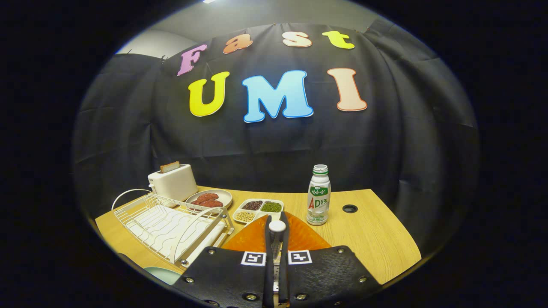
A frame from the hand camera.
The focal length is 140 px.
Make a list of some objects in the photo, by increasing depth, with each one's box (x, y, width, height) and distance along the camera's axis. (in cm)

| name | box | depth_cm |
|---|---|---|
| white green bottle | [307, 164, 24, 61] | 31.6 |
| bread slice | [160, 161, 20, 12] | 45.5 |
| red meat patty | [199, 200, 24, 7] | 47.3 |
| white toaster | [148, 164, 50, 37] | 47.3 |
| red meat patty | [196, 193, 23, 10] | 51.5 |
| white plate | [185, 189, 47, 21] | 54.1 |
| colorful foam letter | [327, 68, 40, 43] | 55.3 |
| colorful foam letter | [242, 70, 71, 53] | 58.4 |
| colorful foam letter | [188, 71, 41, 46] | 66.2 |

